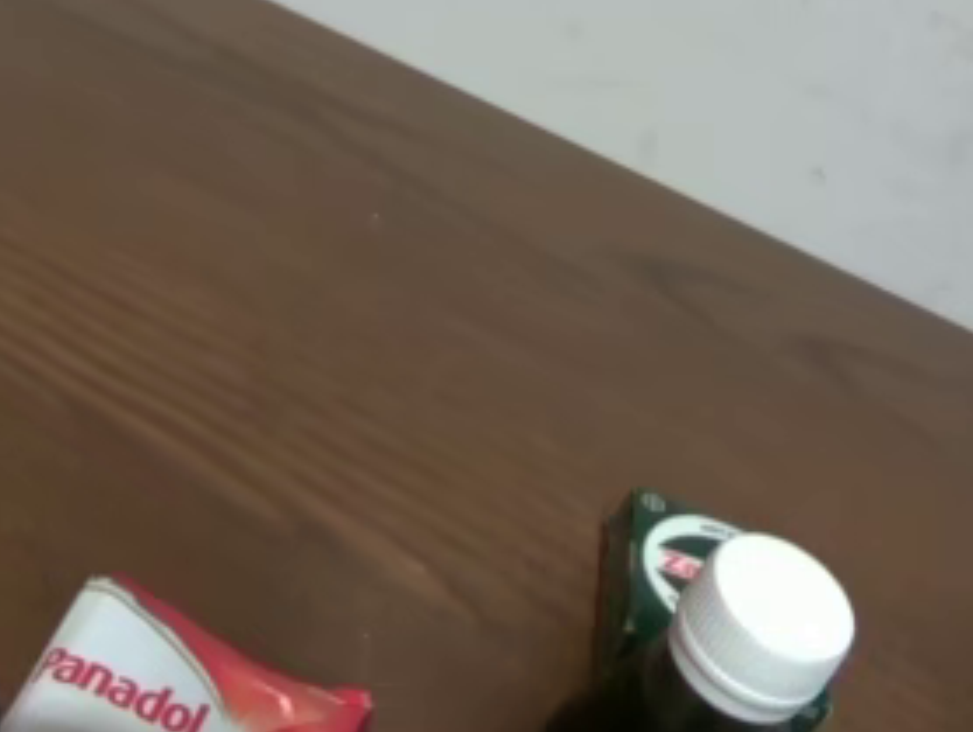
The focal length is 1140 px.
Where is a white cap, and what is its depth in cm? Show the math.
Location: (764, 618)
Endpoints: (711, 704), (808, 559)
Span in the image = √((808 − 711)² + (704 − 559)²) = 174 px
Real span ≈ 3.3 cm
Distance = focal length × real span / span in the image = 1140 × 3.3 / 174 = 21.6 cm
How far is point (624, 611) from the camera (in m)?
0.323
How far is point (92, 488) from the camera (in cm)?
31.8
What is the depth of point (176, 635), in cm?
24.7
